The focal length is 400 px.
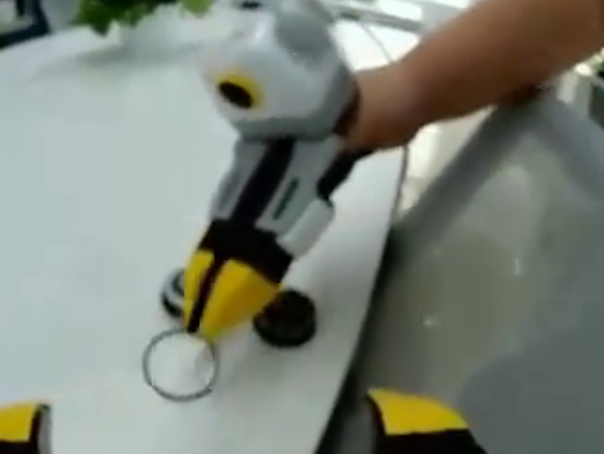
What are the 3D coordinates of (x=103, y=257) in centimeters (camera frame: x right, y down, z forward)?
(-16.0, 2.6, 30.1)

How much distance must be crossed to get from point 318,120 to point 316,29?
48 mm

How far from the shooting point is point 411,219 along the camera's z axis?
0.400 metres

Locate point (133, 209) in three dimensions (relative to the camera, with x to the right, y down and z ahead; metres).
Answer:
(-0.158, -0.016, 0.358)

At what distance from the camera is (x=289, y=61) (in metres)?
0.196

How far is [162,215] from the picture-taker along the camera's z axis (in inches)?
14.13

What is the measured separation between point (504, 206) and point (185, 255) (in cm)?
26.5

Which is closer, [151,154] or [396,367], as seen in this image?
[396,367]

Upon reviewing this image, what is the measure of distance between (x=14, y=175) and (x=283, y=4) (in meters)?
0.375

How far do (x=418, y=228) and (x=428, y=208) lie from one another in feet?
0.072

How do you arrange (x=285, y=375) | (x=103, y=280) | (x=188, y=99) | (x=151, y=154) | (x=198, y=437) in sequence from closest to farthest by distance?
(x=198, y=437) < (x=285, y=375) < (x=103, y=280) < (x=151, y=154) < (x=188, y=99)

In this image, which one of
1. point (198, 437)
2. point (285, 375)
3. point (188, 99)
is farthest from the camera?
point (188, 99)

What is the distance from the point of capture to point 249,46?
19.3cm

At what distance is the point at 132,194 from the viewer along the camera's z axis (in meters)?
0.378

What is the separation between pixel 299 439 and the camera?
214 mm

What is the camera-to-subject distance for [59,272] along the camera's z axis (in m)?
0.278

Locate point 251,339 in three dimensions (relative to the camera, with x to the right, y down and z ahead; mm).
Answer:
(-32, 76, 267)

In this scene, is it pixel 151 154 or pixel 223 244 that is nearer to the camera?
pixel 223 244

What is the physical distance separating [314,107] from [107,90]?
1.896 feet

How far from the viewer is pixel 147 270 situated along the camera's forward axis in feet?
0.983

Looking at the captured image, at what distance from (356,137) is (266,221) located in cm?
8.6

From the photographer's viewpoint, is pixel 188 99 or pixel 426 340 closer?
pixel 426 340

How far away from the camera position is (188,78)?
0.712 m
